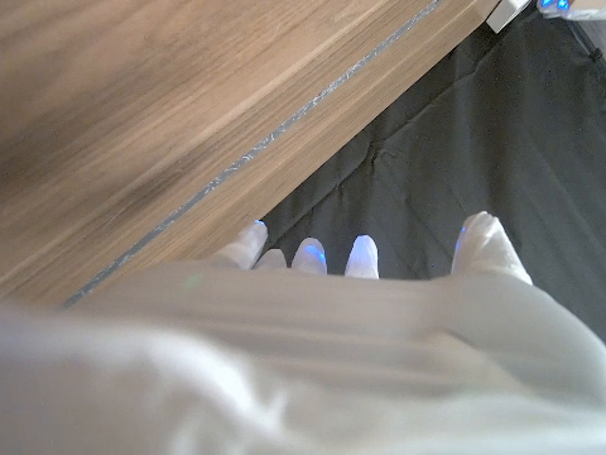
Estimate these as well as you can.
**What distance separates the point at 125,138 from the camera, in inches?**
7.3

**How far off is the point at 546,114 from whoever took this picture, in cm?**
71.5

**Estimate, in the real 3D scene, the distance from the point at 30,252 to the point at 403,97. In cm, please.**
69.4

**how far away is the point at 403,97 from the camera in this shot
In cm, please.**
66.4

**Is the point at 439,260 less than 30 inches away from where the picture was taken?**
yes

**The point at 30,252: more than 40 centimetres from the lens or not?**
no

